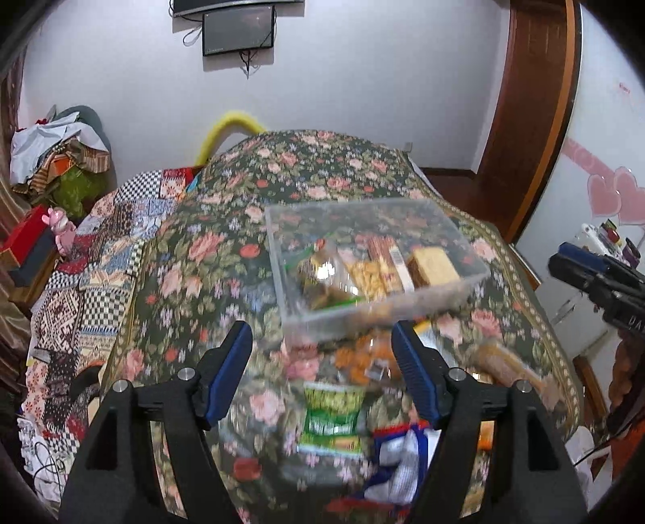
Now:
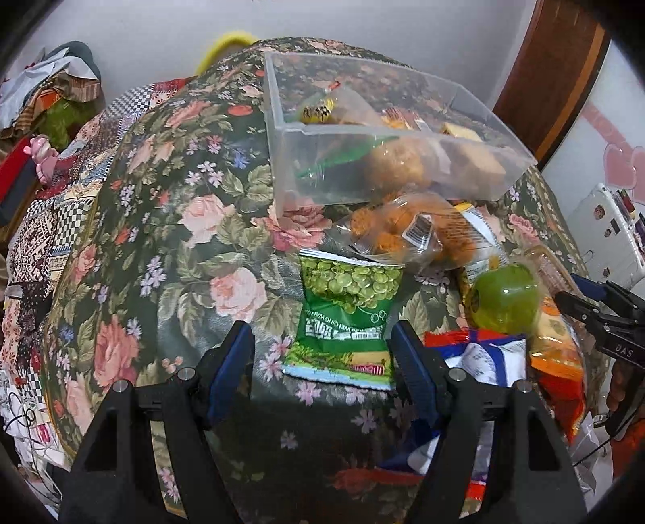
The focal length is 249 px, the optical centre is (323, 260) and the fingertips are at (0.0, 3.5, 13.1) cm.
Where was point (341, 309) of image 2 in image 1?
[328, 415]
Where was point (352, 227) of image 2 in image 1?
[336, 362]
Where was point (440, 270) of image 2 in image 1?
[397, 383]
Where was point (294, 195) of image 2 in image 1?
[297, 336]
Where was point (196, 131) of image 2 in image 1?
[217, 271]
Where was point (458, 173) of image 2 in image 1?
[421, 302]
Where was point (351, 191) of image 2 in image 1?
[336, 334]
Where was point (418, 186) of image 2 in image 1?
[382, 333]
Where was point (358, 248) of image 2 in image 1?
[339, 377]
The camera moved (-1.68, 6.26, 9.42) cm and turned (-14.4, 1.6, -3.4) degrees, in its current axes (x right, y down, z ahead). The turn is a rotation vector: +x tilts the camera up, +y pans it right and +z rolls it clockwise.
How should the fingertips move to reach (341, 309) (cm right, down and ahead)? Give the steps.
Match in image 1: (328, 415)
Lens distortion: too large to triangulate
Depth by eye ≈ 12.5 cm
Right of the camera = (x - centre x) × depth / focal length = (341 - 323) × 12.5 / 249 = 0.9 cm
Down from the camera = (y - centre y) × depth / focal length = (309 - 260) × 12.5 / 249 = 2.5 cm
Offset = (right, down, depth) - fingertips = (0.9, 2.5, 12.5) - (0.0, 3.5, 13.1) = (0.9, -1.0, -0.6) cm
Is that point where the fingertips would close? maybe
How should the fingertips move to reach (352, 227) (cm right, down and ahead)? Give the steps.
Match in image 1: (336, 362)
Lens distortion: too large to triangulate
Depth by eye ≈ 16.7 cm
Right of the camera = (x - centre x) × depth / focal length = (352 - 323) × 16.7 / 249 = 1.9 cm
Down from the camera = (y - centre y) × depth / focal length = (227 - 260) × 16.7 / 249 = -2.2 cm
Offset = (right, down, depth) - fingertips = (1.9, -2.2, 16.7) - (0.0, 3.5, 13.1) = (1.9, -5.7, 3.6) cm
Is that point where the fingertips would close? no
